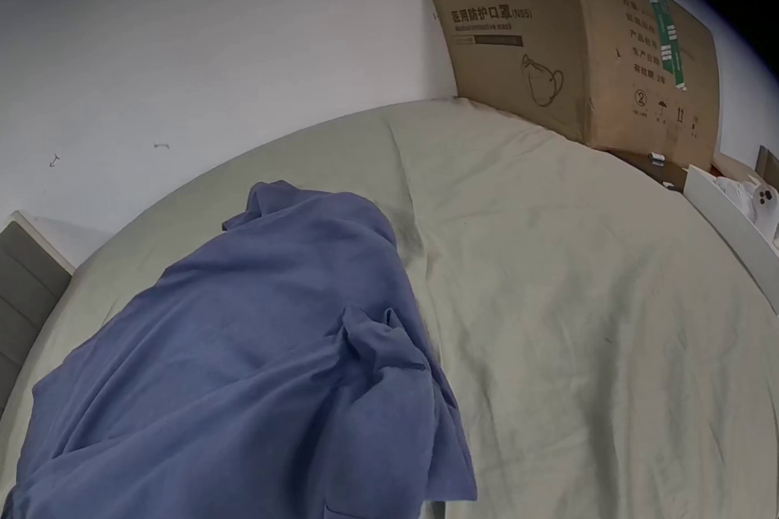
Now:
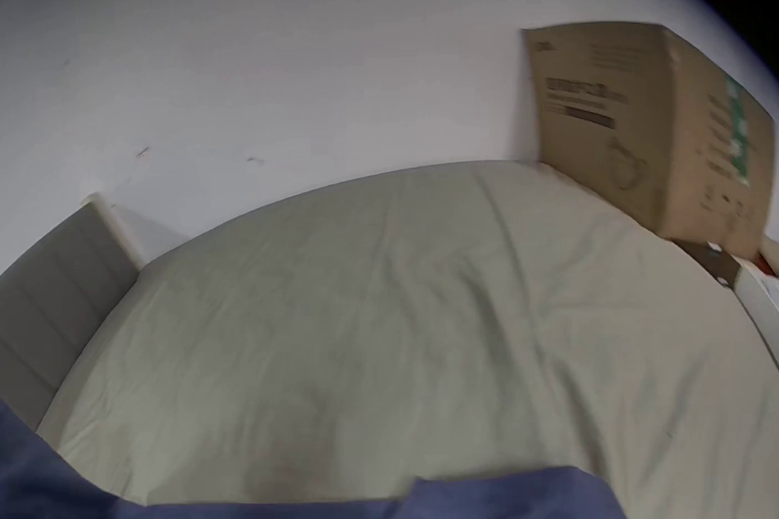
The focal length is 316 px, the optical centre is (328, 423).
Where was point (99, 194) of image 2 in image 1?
[20, 211]
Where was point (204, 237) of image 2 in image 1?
[124, 230]
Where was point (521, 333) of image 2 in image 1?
[401, 251]
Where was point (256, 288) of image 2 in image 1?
[153, 269]
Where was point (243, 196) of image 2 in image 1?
[157, 182]
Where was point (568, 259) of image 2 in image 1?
[471, 172]
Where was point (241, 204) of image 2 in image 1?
[156, 191]
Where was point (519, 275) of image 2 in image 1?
[408, 195]
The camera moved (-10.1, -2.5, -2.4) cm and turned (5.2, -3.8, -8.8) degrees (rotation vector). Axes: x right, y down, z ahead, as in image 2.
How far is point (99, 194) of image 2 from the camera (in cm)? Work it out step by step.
In image 1: (20, 211)
Lens distortion: too large to triangulate
Estimated depth ~ 75.5 cm
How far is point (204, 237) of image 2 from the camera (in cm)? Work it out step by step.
In image 1: (124, 230)
Lens distortion: too large to triangulate
Estimated depth ~ 89.0 cm
